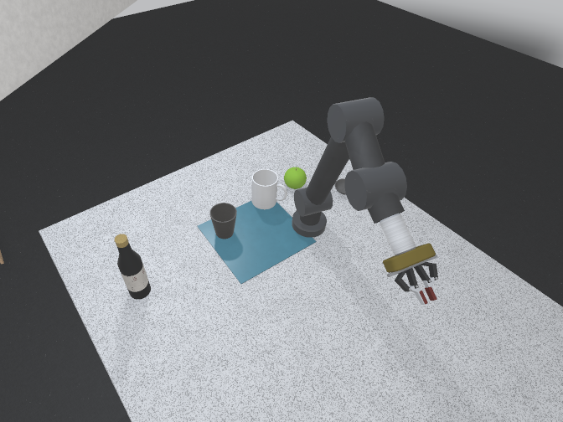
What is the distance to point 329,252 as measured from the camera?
1207 mm

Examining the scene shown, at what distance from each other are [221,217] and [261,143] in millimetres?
475

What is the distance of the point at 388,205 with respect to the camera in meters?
0.765

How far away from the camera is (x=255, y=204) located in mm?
1313

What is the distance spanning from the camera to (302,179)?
1.351 m

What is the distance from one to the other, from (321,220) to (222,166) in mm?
462

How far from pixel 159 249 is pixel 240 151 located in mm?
548

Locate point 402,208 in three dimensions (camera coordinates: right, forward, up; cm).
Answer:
(23.8, 77.4, 0.4)

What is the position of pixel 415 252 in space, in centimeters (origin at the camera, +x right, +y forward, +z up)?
(25.5, 75.2, -7.9)

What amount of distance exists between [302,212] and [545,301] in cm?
73.1

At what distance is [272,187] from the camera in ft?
4.099

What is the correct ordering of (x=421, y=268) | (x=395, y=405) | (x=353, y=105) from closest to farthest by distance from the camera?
(x=421, y=268) → (x=353, y=105) → (x=395, y=405)

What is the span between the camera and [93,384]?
1.732 meters

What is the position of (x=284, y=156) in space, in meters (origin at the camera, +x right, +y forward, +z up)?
(0.011, 1.526, 0.219)

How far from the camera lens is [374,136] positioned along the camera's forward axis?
0.819 meters

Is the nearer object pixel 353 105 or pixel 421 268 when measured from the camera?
pixel 421 268

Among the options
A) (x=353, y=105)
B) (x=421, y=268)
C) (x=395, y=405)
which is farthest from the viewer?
(x=395, y=405)

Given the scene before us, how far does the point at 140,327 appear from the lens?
0.989 m

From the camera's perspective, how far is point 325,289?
3.652 ft

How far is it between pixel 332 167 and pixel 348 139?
0.152 meters

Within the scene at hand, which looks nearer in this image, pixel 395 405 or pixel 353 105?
pixel 353 105

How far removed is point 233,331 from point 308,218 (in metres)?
0.417
